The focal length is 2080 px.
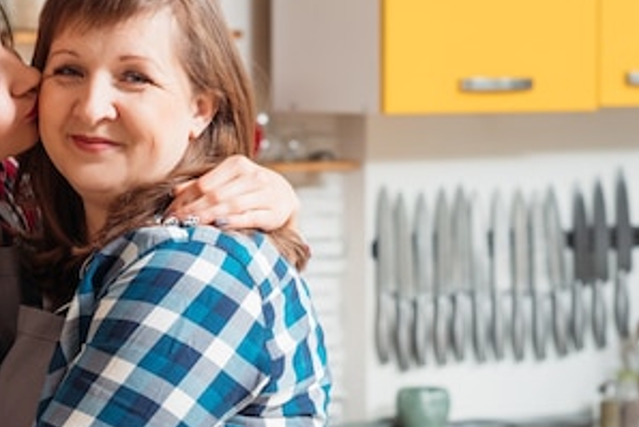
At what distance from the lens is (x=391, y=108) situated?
4.66 m

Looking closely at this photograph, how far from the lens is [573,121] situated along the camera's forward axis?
543 cm

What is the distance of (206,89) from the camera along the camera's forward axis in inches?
83.3

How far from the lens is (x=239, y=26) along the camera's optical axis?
495cm

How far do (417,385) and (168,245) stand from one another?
10.9ft

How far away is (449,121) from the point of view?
17.1 feet

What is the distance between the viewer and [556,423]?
17.5ft

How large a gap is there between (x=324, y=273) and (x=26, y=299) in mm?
2903

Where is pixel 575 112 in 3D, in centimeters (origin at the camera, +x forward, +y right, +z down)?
(544, 66, -26)

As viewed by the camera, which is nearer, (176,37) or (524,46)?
(176,37)

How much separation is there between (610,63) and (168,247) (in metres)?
3.18

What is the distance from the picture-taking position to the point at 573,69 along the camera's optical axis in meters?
4.90

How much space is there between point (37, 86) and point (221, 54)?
0.20 m

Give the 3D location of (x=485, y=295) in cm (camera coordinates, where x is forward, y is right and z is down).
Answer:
(525, 42, 21)

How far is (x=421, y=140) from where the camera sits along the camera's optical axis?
5.17m

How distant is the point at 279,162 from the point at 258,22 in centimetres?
40

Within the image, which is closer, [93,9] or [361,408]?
[93,9]

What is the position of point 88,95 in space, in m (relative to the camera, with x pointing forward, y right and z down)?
(2.04, -0.23, -0.12)

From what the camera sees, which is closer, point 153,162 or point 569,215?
point 153,162

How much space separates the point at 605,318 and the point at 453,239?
1.79ft

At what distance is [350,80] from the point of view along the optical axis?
15.5 feet
